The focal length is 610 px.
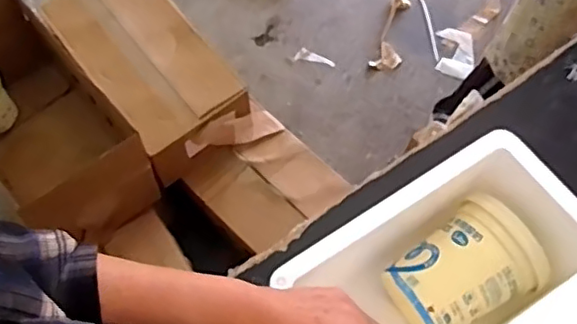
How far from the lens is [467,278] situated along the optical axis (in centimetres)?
60.8

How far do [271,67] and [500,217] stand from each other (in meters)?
1.26

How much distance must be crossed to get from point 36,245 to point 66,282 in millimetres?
37

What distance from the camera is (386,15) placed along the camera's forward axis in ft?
6.08

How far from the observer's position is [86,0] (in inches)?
50.91

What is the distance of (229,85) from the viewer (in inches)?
47.60

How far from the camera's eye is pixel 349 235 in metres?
0.56

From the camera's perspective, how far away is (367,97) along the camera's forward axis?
177.0cm

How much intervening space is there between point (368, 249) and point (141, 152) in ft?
1.79

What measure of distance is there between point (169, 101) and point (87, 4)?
31.7 cm

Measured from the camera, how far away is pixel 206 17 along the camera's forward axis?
73.44 inches

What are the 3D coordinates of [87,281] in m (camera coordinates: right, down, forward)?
(-0.146, 0.086, 0.432)

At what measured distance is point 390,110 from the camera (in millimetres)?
1744

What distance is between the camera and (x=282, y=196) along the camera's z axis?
128.3 centimetres

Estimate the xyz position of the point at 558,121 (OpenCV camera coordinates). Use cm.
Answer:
(35.4, -5.4, 81.5)

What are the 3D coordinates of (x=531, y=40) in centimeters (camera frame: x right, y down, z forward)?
(48.2, -24.4, 123.0)
